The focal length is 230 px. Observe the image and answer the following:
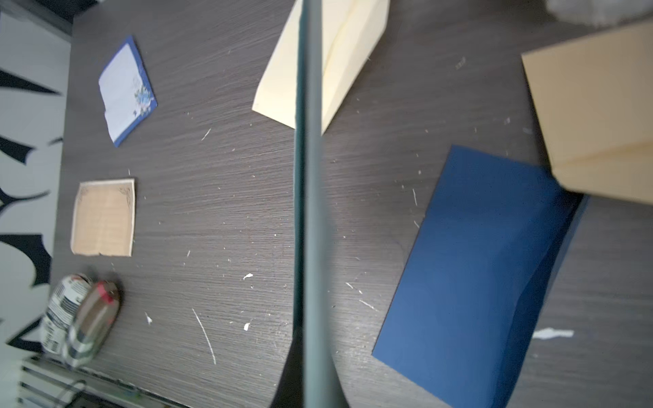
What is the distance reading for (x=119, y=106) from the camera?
433mm

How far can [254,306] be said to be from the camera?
29.8cm

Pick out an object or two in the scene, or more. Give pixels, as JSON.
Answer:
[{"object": "envelope", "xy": [310, 177]}]

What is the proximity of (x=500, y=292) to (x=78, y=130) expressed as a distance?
0.76 meters

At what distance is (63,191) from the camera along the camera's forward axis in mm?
487

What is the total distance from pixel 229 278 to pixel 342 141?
0.23 m

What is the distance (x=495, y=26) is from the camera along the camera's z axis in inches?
8.67

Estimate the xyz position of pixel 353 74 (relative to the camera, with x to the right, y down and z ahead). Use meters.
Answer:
(0.042, -0.132, 0.246)

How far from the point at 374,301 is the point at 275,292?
0.398ft

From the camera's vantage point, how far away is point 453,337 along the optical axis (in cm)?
21.1

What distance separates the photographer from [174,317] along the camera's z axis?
1.142 feet

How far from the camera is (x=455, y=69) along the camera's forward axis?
23.0cm

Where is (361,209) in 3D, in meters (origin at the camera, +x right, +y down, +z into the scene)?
(0.052, 0.004, 0.253)

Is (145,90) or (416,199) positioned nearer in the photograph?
(416,199)

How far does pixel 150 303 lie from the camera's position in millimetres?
370

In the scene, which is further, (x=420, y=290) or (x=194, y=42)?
(x=194, y=42)

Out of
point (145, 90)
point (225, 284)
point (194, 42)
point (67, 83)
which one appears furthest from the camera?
point (67, 83)

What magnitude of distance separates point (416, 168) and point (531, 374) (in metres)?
0.19
